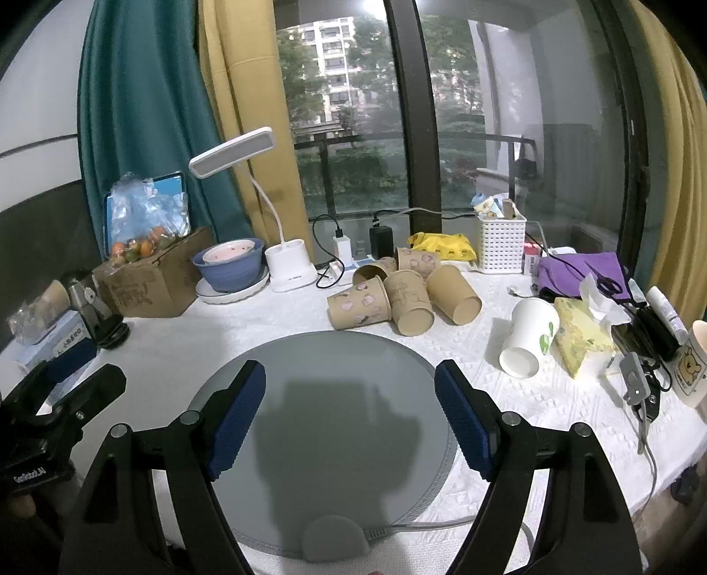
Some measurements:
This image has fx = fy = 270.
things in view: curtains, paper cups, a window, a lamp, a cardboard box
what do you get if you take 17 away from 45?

you get 28

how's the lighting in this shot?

daylight comes in through the window, and there's a soft shadow on the table.

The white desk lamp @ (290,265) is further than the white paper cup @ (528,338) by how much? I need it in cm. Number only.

33.1

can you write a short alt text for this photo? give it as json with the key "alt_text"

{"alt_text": "black gripper arms over a cluttered white table by a window"}

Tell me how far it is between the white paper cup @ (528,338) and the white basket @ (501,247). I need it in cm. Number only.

28.7

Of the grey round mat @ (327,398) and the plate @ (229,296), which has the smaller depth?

grey round mat

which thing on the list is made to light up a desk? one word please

lamp

